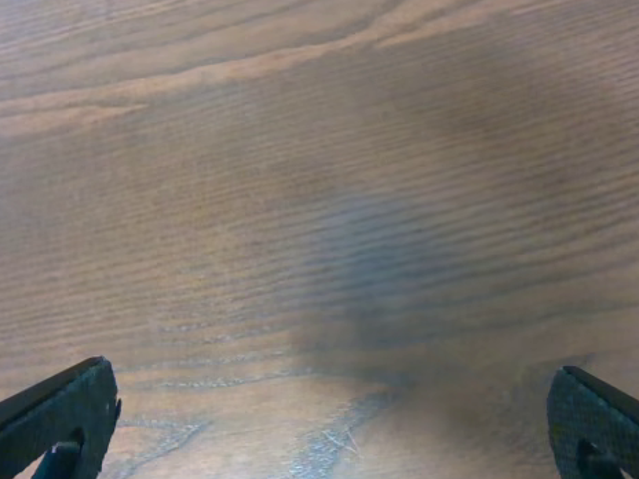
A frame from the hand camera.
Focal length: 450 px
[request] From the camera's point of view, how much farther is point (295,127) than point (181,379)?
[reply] 4 centimetres
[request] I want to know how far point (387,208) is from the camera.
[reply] 21 centimetres
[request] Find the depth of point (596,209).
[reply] 19 centimetres
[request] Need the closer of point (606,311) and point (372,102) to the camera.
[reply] point (606,311)
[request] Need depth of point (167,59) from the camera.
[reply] 28 centimetres
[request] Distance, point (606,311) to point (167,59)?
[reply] 27 centimetres
